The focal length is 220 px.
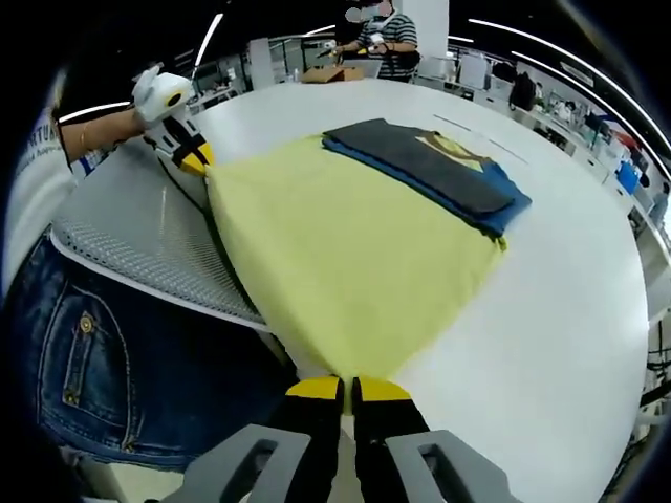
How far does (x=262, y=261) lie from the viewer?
15.6 centimetres

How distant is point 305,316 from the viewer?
0.133 meters

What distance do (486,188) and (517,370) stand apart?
0.712 feet

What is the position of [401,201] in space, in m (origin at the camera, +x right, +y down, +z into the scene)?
(0.058, -0.071, 0.216)

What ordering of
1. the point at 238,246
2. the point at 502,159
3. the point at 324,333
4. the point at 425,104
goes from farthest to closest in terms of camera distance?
the point at 425,104 > the point at 502,159 > the point at 238,246 > the point at 324,333

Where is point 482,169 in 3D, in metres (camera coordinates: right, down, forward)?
(0.208, -0.153, 0.262)

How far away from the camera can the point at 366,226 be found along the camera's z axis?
7.60 inches

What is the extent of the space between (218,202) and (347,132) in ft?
0.817

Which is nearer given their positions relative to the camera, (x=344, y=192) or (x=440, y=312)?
(x=440, y=312)

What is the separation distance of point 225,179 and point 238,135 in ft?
1.031

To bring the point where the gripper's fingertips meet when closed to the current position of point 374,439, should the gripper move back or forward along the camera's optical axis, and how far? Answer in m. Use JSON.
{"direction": "back", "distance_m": 0.072}

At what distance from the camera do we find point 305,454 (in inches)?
1.88

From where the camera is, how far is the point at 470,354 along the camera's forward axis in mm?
131

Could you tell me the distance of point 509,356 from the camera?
12.3 centimetres

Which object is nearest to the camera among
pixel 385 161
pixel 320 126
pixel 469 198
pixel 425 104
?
pixel 469 198

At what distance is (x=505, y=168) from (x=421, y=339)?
36.6 cm

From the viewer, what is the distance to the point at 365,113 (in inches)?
17.27

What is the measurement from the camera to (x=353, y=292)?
15.2 cm

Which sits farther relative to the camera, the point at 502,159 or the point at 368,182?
the point at 502,159

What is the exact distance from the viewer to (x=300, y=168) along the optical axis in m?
0.265

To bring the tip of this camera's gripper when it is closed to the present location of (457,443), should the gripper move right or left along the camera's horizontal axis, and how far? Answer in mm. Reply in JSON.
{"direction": "right", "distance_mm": 23}

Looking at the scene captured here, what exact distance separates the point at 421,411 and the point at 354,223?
0.523ft

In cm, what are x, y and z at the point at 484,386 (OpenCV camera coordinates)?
(9.7, 8.0, 11.6)

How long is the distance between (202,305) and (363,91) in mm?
901

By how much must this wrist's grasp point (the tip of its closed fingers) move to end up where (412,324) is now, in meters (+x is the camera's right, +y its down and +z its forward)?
(0.034, -0.020, 0.012)

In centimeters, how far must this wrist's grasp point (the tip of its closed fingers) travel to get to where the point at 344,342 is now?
1.7

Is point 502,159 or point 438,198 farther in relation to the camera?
point 502,159
